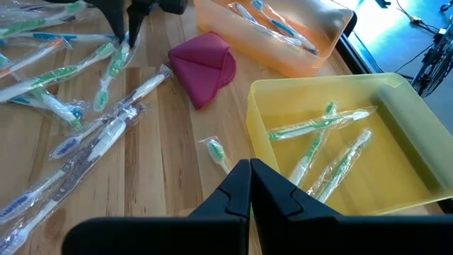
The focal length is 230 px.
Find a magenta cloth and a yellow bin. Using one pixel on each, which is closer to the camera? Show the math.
Magenta cloth: at (202, 59), depth ≈ 36.6 cm
Yellow bin: at (398, 178), depth ≈ 32.5 cm
Depths: 32.5 < 36.6
Closer: yellow bin
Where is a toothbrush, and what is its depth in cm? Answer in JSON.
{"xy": [284, 29], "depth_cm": 45.7}
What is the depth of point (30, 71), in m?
0.318
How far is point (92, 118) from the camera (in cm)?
29.9
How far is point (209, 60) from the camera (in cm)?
36.5
